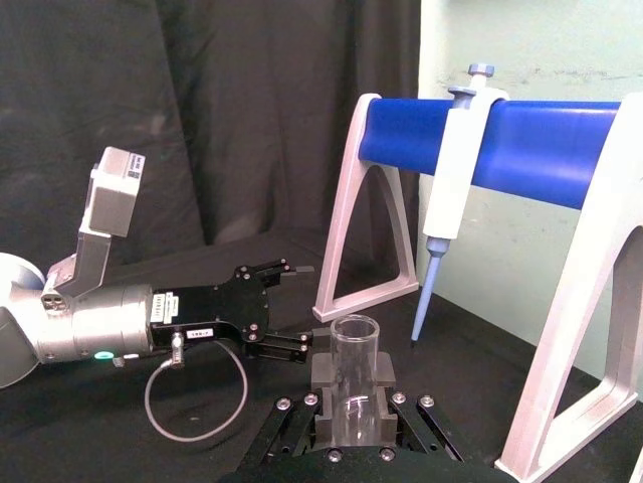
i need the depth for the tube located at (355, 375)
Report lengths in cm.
The depth is 14.4 cm.

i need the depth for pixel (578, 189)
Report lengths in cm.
The depth is 26.2 cm.

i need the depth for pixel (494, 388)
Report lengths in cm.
The depth is 41.1 cm.

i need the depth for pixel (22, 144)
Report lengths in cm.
The depth is 58.4 cm.

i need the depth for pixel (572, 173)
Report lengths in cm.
The depth is 26.6 cm.

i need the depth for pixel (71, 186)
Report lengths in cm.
The depth is 63.4 cm.

